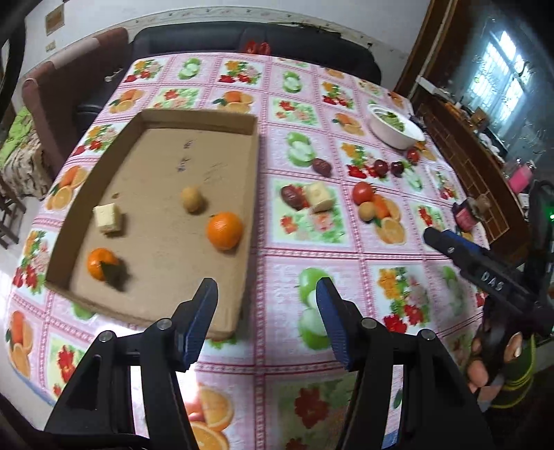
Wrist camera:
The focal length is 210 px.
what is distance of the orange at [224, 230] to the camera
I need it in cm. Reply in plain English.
The orange at [224, 230] sits about 19.2 cm away.

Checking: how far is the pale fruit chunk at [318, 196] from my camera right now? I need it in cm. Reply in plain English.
24.9 cm.

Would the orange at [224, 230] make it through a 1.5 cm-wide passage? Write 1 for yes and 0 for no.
0

